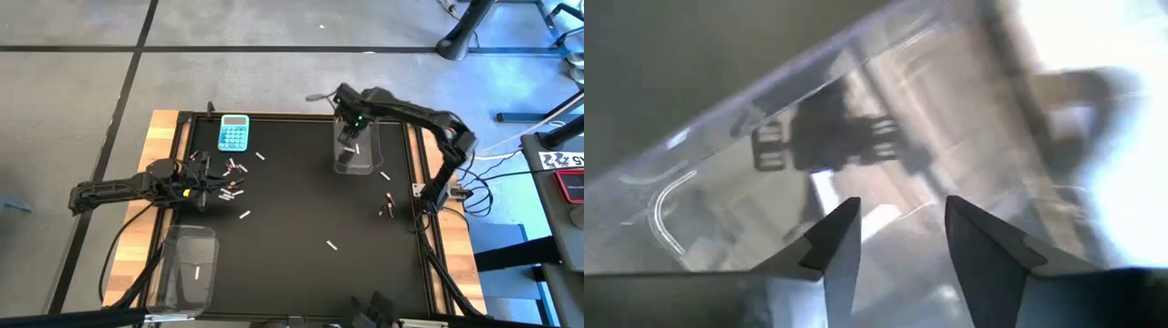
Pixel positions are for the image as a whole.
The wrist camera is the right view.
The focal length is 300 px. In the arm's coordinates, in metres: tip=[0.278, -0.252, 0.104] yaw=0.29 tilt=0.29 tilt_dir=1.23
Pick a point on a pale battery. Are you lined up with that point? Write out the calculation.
Pale battery: at (828, 191)
Spot straight below the gripper: (864, 172)
Offset right in the picture ≈ -0.026 m
Offset up in the picture ≈ -0.012 m
Picture right, in the arm's axes = (cos(yaw), sin(yaw)) = (cos(0.29), sin(0.29)) = (0.958, 0.286)
Picture up, in the arm's axes = (-sin(yaw), cos(yaw)) = (-0.286, 0.958)
Move = offset right · picture right + offset up · picture up = -0.026 · (0.958, 0.286) + (-0.012) · (-0.286, 0.958) = (-0.021, -0.019) m
Goal = tip + move = (0.278, -0.252) + (-0.021, -0.019) = (0.257, -0.271) m
Distance to move = √((-0.021)² + (-0.019)²) = 0.028 m
Lined up (within 0.02 m)? 0.028 ≥ 0.02, so no
